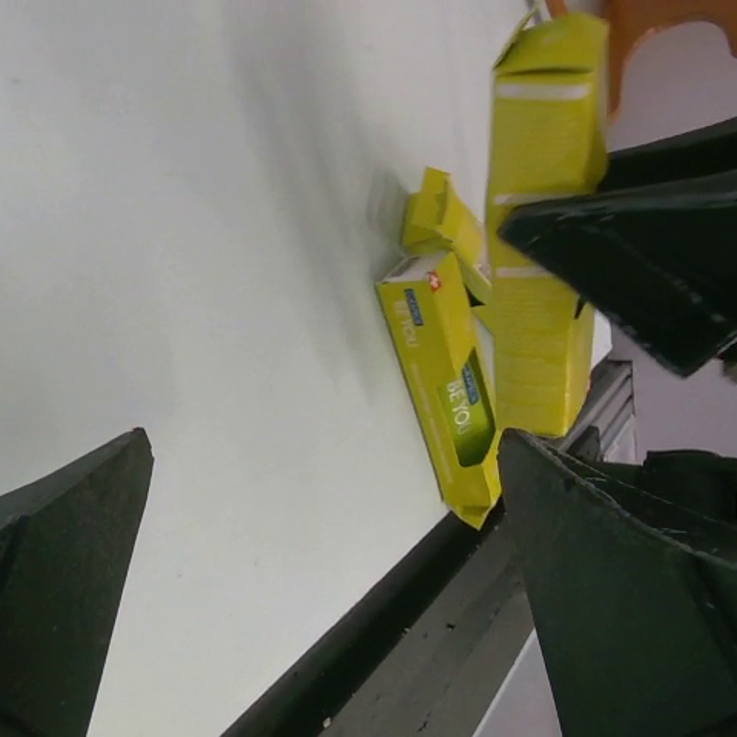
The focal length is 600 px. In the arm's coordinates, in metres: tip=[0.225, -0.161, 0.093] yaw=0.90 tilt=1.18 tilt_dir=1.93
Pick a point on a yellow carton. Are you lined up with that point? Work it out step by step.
Yellow carton: at (424, 295)
Where the gripper would land, going straight down: (125, 431)
Gap right in the picture: about 0.159 m
Gap up in the picture: about 0.064 m
Picture right, in the arm's axes = (cos(yaw), sin(yaw)) = (cos(0.90), sin(0.90)) = (0.622, 0.783)
Picture up, in the arm's axes = (-sin(yaw), cos(yaw)) = (-0.783, 0.622)
Move = gap right * picture right + gap up * picture up = 0.159 * (0.622, 0.783) + 0.064 * (-0.783, 0.622) = (0.049, 0.164) m
Goal = tip + move = (0.225, -0.161) + (0.049, 0.164) = (0.274, 0.003) m
Distance to move = sqrt(0.049^2 + 0.164^2) = 0.171 m
Lined up (within 0.02 m)? 0.171 >= 0.02, so no
